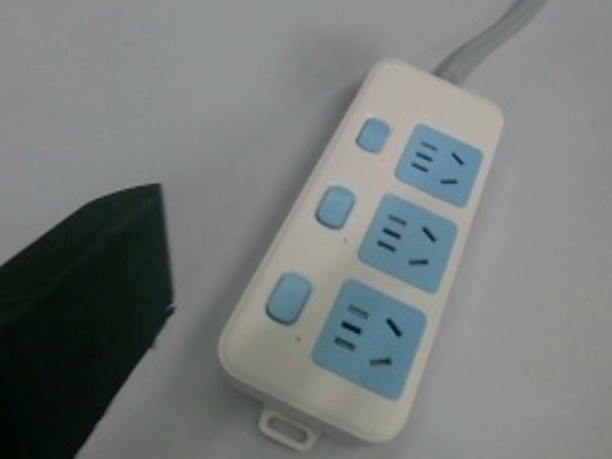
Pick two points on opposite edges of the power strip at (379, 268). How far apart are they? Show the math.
True size: about 6.9 cm
Edge pixels: (286, 222), (444, 301)
Size in pixels = sqrt((444 - 286)^2 + (301 - 222)^2) = 177 px
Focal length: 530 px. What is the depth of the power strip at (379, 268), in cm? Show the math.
Distance from the camera = focal length * true size / size in pixels = 530 * 6.9 / 177 = 20.7 cm
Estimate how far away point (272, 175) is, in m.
0.252
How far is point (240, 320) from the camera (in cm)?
18.6
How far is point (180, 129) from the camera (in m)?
0.254
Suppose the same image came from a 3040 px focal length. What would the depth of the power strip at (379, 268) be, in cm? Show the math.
Distance from the camera = focal length * true size / size in pixels = 3040 * 6.9 / 177 = 118.5 cm
